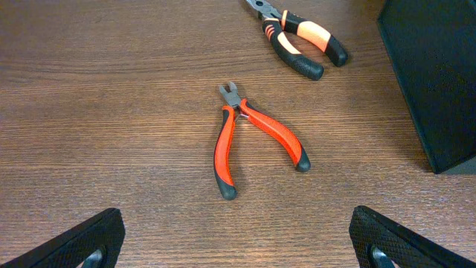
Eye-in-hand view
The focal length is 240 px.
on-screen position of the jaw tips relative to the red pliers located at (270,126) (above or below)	below
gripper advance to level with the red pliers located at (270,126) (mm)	114
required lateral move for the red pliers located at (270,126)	right
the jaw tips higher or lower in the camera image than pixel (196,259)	higher
